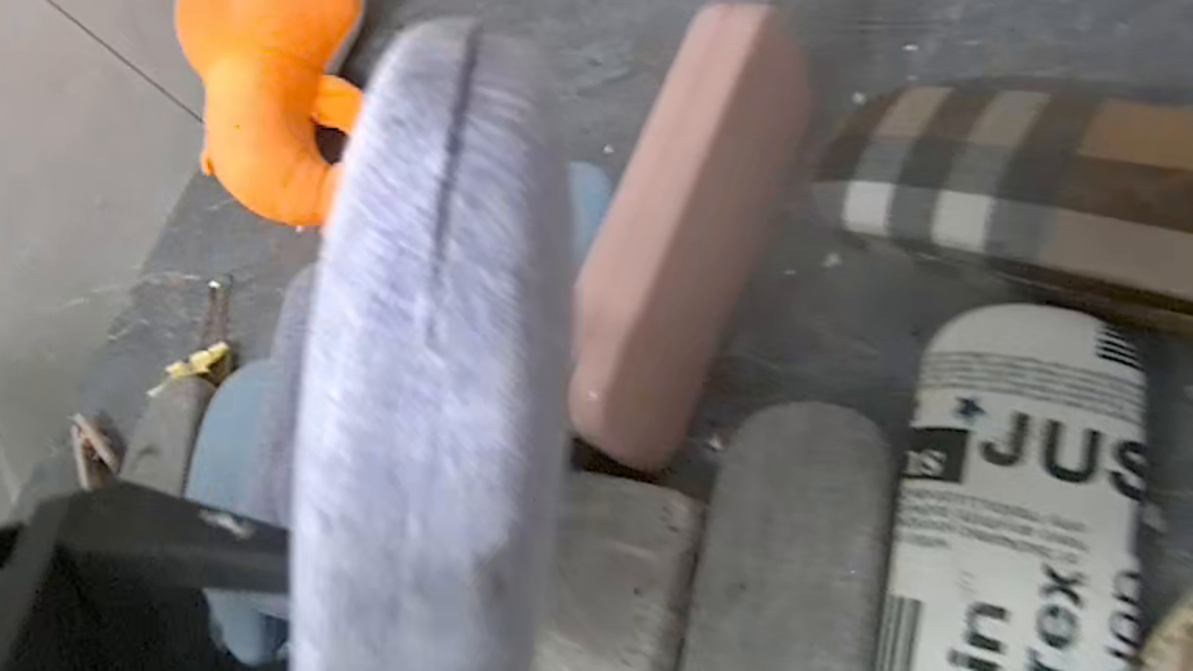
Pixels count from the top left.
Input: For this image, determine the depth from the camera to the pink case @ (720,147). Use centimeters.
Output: 37.4 centimeters
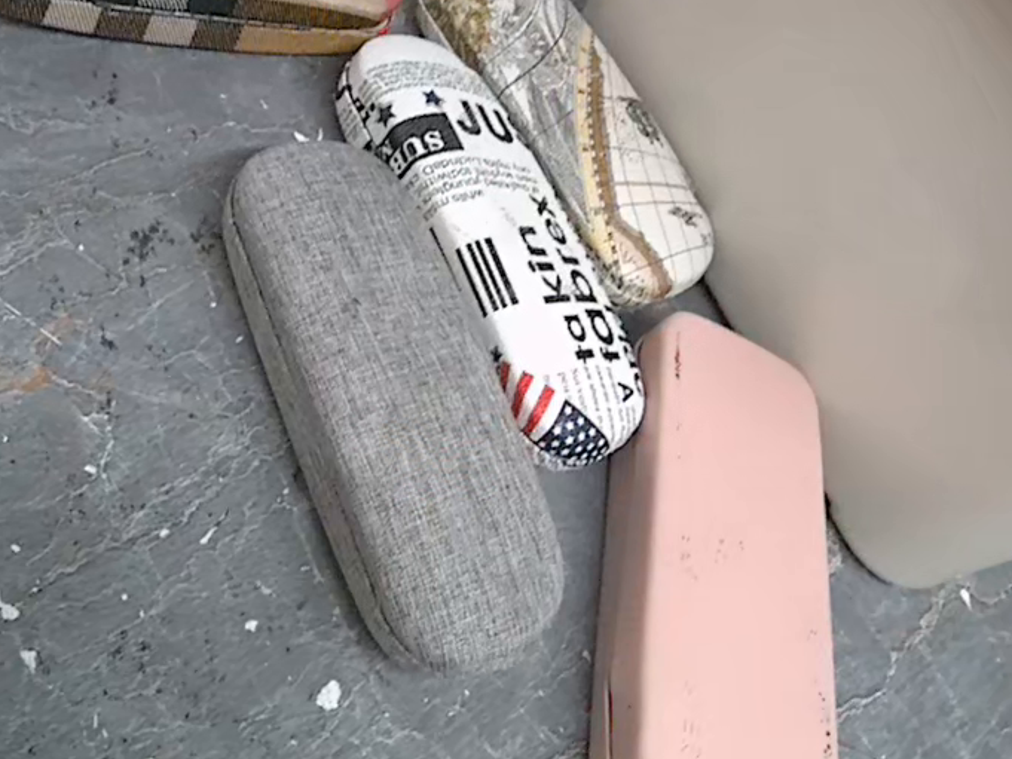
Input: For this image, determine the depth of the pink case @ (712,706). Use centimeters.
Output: 28.1 centimeters
